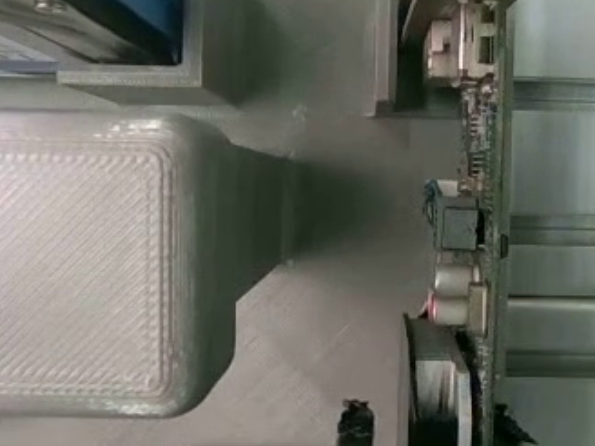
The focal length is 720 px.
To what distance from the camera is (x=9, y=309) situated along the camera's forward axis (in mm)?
68

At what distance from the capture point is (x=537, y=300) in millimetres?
205

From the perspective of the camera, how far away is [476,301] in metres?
0.12

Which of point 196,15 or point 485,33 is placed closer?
point 485,33

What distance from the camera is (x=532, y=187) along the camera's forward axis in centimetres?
20.3

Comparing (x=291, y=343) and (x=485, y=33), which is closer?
(x=485, y=33)

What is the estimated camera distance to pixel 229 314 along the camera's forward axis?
0.255ft

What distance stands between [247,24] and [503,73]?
0.329 feet

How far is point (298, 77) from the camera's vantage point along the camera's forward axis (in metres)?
0.20

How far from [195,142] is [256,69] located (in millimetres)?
142

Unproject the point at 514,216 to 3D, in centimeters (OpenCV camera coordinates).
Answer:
(6.4, -0.2, 20.5)

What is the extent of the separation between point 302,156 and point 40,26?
0.09m

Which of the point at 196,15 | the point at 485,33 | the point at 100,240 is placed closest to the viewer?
the point at 100,240

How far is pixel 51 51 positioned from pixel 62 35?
1.8 cm

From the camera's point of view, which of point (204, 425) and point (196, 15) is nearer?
point (196, 15)

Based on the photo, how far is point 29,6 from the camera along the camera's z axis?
0.12m

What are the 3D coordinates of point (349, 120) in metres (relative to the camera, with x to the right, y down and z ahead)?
(0.015, -0.029, 0.203)

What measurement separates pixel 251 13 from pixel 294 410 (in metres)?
0.12

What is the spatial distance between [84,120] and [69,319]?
0.02 m

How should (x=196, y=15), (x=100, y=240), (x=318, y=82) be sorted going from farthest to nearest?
(x=318, y=82), (x=196, y=15), (x=100, y=240)

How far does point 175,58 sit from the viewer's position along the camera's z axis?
17.2cm

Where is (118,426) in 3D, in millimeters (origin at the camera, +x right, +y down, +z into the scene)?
(-51, 59, 215)

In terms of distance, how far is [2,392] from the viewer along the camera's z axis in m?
0.07
